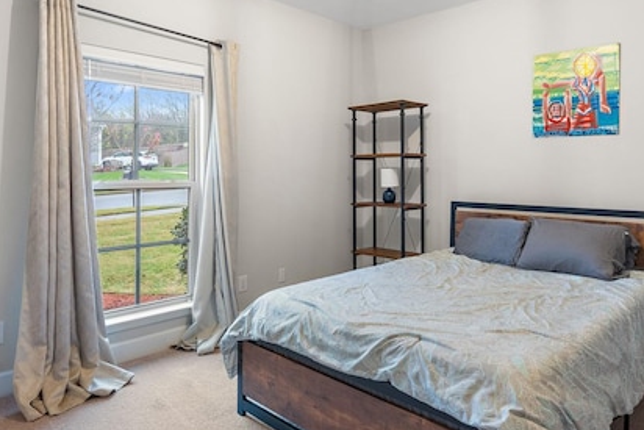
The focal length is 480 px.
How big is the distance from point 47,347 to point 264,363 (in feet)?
4.10

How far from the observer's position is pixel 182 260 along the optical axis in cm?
374

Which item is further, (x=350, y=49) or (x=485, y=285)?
(x=350, y=49)

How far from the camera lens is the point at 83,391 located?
2.78m

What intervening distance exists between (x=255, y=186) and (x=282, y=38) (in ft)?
4.17

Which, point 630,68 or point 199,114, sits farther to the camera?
point 199,114

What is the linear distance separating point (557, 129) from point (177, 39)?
9.11ft

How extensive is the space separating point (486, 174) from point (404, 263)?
116 centimetres

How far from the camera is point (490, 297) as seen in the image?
2.38 m

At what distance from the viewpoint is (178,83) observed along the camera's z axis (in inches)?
137

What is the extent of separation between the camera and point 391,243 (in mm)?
4564

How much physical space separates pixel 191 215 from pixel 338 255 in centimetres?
151

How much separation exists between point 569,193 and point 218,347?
2.74 meters

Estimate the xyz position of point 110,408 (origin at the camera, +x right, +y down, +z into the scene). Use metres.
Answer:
(-1.10, 1.01, 2.68)

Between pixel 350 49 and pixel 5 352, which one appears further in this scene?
pixel 350 49

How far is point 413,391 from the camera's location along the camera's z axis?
1.68 metres

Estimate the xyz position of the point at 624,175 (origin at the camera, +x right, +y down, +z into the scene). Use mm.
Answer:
(2044, -264, 3088)

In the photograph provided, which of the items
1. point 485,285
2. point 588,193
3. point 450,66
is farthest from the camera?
point 450,66

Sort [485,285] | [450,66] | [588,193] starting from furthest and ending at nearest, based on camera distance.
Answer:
[450,66]
[588,193]
[485,285]

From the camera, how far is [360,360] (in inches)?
73.6

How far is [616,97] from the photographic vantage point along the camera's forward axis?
10.1 ft

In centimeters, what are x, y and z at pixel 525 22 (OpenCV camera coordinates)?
(155, -146, 347)

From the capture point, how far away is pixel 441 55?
402 centimetres
